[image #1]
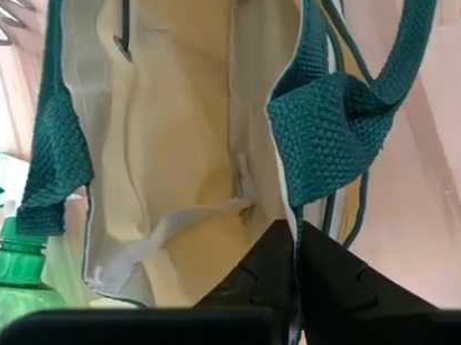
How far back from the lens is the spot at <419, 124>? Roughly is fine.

21 centimeters

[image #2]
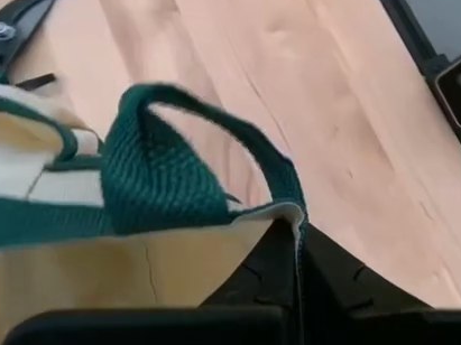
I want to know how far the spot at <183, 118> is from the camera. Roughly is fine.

26 centimeters

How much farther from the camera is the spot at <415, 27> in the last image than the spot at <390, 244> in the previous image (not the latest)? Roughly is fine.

6 centimeters

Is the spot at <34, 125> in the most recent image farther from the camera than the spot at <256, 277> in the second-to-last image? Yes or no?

yes

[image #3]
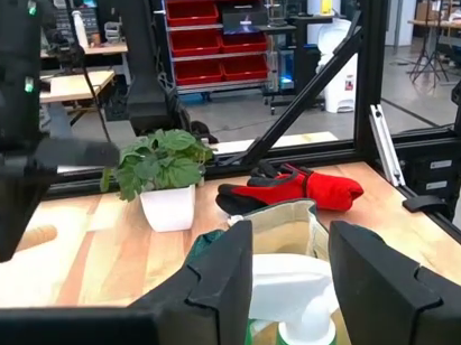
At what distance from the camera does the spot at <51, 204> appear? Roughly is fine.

62 centimeters

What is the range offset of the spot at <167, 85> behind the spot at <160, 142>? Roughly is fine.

10 centimeters

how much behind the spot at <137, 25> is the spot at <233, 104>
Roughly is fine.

356 centimeters

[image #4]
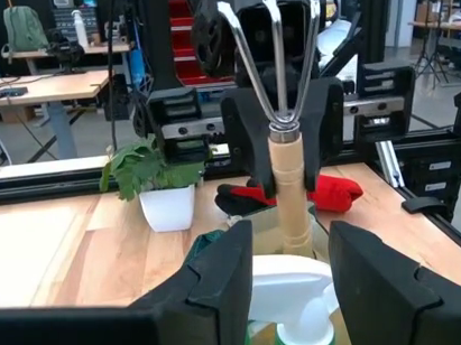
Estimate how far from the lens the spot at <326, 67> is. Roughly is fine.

62 centimeters

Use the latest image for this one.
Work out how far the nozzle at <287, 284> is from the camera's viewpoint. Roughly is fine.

16 centimeters

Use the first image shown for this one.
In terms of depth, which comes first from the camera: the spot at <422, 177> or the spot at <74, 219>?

the spot at <422, 177>

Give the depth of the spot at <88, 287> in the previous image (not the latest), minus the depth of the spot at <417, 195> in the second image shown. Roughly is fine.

17 centimeters

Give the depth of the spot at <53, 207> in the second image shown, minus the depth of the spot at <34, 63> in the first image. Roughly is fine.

-12 centimeters

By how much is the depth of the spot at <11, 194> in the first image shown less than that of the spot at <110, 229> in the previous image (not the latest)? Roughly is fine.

24 centimeters

